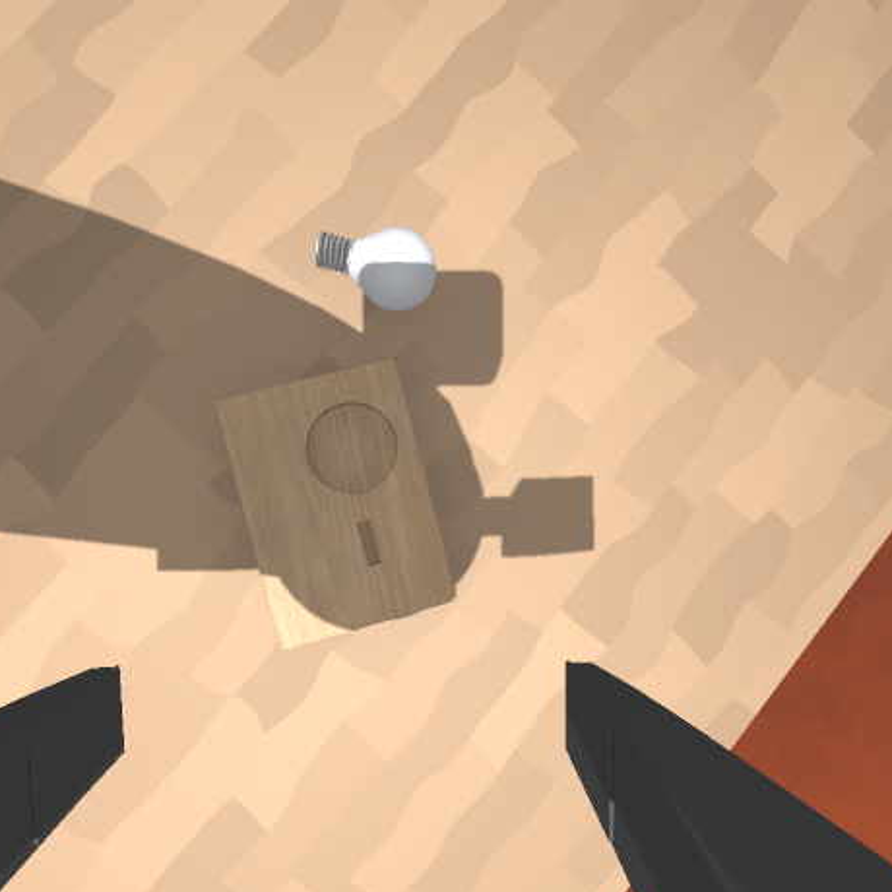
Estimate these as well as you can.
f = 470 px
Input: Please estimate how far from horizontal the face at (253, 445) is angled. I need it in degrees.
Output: 0°
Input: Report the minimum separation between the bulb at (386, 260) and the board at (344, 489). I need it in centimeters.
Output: 1.9cm
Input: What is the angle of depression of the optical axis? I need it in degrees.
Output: 80°
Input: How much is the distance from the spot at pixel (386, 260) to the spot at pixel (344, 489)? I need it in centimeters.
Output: 9.2cm
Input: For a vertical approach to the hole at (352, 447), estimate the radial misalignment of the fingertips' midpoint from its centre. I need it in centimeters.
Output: 5.5cm
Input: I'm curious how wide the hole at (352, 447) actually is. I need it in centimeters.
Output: 3.7cm
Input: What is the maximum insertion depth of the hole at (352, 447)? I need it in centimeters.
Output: 0.6cm
